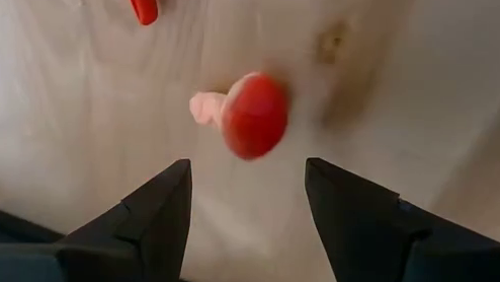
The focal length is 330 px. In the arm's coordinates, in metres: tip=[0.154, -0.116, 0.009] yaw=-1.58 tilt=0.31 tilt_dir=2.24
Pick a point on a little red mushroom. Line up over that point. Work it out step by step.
Little red mushroom: at (246, 116)
Where the gripper would land: (255, 144)
Offset right in the picture ≈ -0.001 m
Offset up in the picture ≈ 0.024 m
Picture right, in the arm's axes = (cos(yaw), sin(yaw)) = (cos(-1.58), sin(-1.58)) = (-0.009, -1.000)
Picture up, in the arm's axes = (-sin(yaw), cos(yaw)) = (1.000, -0.009)
Move = offset right × picture right + offset up × picture up = -0.001 × (-0.009, -1.000) + 0.024 × (1.000, -0.009) = (0.024, 0.001) m
Target = tip + move = (0.154, -0.116) + (0.024, 0.001) = (0.178, -0.115) m
Distance to move = √(0.024² + 0.001²) = 0.024 m
Lined up before moving (within 0.02 m)? 0.024 ≥ 0.02, so no
